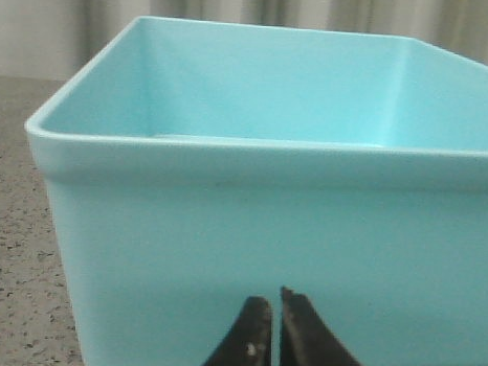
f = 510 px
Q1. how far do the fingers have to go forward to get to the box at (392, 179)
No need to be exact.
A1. Around 6 centimetres to go.

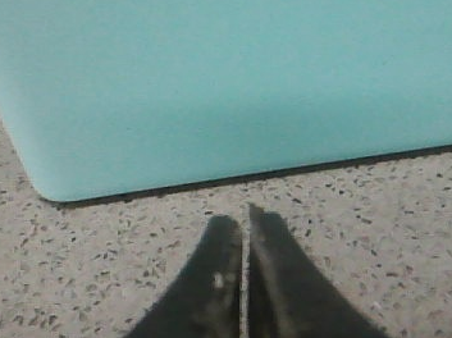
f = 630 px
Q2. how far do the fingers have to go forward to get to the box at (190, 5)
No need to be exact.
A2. Around 6 centimetres to go.

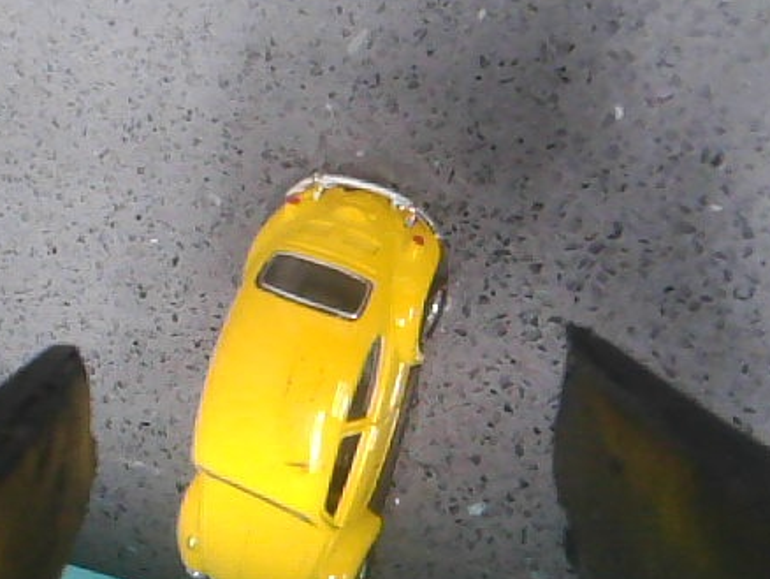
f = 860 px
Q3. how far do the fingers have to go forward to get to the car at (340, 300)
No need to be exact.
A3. Around 7 centimetres to go.

